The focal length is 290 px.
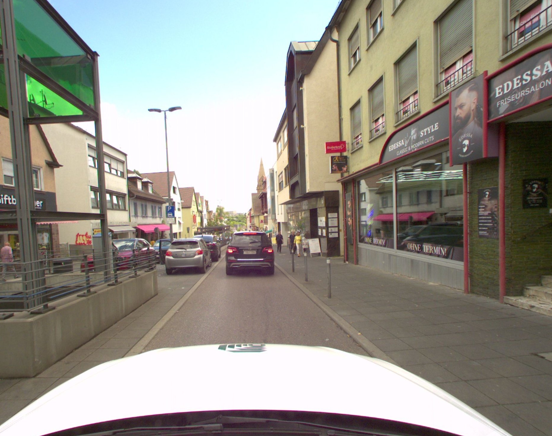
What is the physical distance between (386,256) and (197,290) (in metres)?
6.19

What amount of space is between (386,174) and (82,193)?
22145 mm

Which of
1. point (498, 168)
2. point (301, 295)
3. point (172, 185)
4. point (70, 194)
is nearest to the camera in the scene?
point (498, 168)

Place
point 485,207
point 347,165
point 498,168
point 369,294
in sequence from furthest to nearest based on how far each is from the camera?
1. point 347,165
2. point 369,294
3. point 485,207
4. point 498,168

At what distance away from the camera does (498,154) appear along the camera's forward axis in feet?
18.7

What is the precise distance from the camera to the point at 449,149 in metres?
6.39

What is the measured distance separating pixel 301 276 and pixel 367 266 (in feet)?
9.03

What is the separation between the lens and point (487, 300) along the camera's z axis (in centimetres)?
578

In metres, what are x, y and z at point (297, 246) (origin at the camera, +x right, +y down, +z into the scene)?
(1.22, 1.82, 18.98)

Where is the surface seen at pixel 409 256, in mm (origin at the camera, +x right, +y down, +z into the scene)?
(3675, 1101, 8698)

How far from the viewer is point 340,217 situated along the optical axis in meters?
16.7

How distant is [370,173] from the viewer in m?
11.0

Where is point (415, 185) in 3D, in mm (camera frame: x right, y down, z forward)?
(5931, -1346, 13641)

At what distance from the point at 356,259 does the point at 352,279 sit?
3.50 meters

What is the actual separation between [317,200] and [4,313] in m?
16.1

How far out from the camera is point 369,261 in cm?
1127

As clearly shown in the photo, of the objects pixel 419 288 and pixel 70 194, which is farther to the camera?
pixel 70 194

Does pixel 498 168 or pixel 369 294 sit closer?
pixel 498 168

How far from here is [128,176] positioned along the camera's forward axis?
3351cm

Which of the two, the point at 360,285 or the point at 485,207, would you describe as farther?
the point at 360,285

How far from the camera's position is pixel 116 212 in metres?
26.7

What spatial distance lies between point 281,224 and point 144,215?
1707cm

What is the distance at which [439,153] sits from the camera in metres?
7.54
